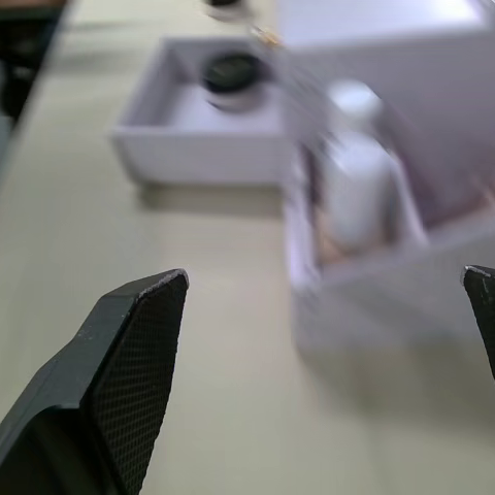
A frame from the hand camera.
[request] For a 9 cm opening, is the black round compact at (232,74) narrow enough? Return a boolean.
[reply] True
